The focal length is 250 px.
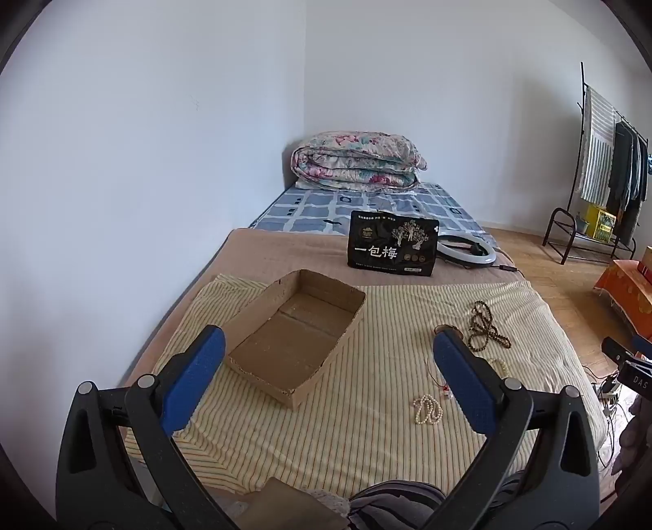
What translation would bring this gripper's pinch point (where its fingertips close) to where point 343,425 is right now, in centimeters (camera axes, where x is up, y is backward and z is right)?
(-21.1, -17.7, 2.4)

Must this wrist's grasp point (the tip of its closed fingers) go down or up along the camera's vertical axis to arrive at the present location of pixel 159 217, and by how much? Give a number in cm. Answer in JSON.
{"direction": "up", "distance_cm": 12.2}

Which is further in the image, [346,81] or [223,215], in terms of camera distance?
[346,81]

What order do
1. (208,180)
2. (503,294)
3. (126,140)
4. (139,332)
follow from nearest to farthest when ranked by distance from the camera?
(126,140) → (139,332) → (503,294) → (208,180)

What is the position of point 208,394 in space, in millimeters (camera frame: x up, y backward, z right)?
(-224, -332, -192)

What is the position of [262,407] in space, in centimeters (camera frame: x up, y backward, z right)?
(-23.1, -32.7, -9.9)

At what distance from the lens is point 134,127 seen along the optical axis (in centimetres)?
31.9

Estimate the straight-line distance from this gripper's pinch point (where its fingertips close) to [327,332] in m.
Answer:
0.351

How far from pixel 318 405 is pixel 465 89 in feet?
6.678

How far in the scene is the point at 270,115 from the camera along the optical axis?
39.68 inches

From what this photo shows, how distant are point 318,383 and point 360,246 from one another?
0.378 metres

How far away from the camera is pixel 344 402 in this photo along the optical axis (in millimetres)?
342

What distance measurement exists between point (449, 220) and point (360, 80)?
1.169 m

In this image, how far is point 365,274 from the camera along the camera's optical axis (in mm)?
646

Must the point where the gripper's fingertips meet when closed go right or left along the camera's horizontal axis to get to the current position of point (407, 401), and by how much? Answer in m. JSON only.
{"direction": "right", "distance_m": 0.128}

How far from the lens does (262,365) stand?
39.0cm

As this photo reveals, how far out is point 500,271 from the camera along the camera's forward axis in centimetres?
66.4

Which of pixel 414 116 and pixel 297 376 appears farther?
pixel 414 116

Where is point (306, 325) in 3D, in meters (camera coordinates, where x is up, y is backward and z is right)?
(-0.133, -0.479, -0.040)

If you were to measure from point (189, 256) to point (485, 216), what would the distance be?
6.917 feet

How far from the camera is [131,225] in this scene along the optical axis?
371mm

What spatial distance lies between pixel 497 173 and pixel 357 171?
125.1cm

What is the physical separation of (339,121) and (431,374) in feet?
5.537

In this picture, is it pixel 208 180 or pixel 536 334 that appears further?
pixel 208 180

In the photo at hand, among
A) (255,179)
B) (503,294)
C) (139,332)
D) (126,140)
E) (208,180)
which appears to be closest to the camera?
(126,140)

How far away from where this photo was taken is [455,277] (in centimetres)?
63.6

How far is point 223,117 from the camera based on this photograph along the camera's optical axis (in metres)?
0.633
